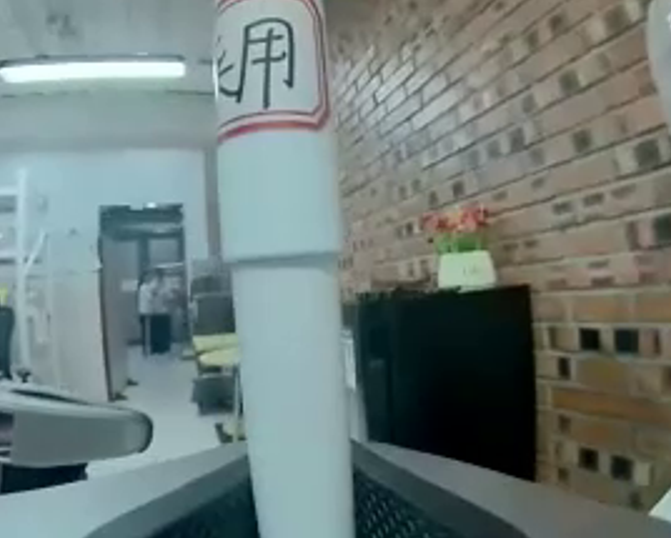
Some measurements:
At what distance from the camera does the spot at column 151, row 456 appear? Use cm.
240.3

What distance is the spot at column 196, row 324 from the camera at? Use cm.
467.7

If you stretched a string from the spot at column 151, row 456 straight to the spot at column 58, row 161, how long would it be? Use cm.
322.7

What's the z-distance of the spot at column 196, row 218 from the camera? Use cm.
423.3

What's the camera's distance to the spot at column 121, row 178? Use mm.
3785

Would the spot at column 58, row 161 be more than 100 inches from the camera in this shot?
Yes.

